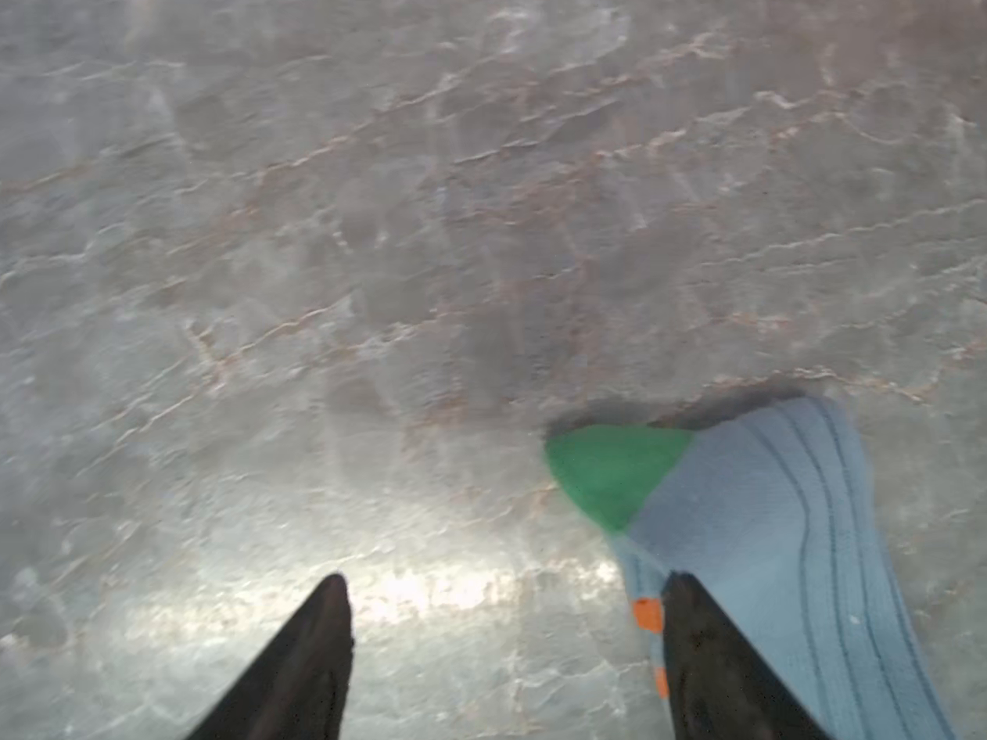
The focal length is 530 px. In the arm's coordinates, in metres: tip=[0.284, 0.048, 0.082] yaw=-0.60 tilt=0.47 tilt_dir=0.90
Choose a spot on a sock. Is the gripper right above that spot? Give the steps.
Sock: pixel (742, 504)
Where the gripper would land: (497, 483)
Offset right in the image ~ 0.069 m
Offset up in the image ~ 0.000 m
Image right, in the arm's axes = (cos(yaw), sin(yaw)) = (cos(-0.60), sin(-0.60)) = (0.825, -0.565)
Image up, in the arm's axes = (-sin(yaw), cos(yaw)) = (0.565, 0.825)
Move = offset right * image right + offset up * image up = 0.069 * (0.825, -0.565) + 0.000 * (0.565, 0.825) = (0.057, -0.039) m
Goal = tip + move = (0.284, 0.048) + (0.057, -0.039) = (0.341, 0.009) m
Distance to move = sqrt(0.057**2 + (-0.039)**2) = 0.069 m
Lined up (within 0.02 m)? 0.069 >= 0.02, so no
